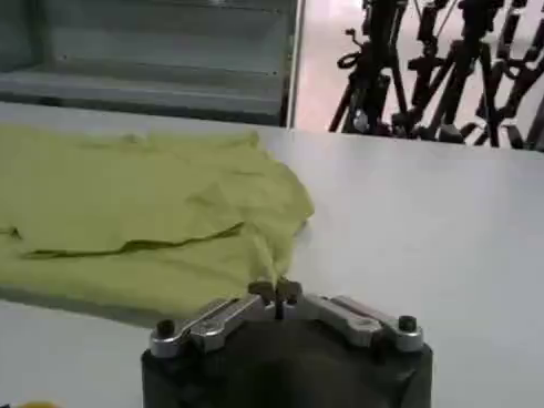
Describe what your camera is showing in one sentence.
A gripper is at the edge of a piece of yellow-green fabric lying on a white table, with black tripod-like stands and a grey shelf or cabinet in the background.

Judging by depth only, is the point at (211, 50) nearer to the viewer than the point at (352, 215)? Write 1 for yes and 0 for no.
0

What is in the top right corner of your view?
It is a group of black stands that look like tripods.

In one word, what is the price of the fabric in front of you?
Unknown

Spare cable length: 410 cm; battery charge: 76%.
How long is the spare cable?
The spare cable is 410 cm long.

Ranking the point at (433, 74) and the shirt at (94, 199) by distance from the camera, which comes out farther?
point at (433, 74)

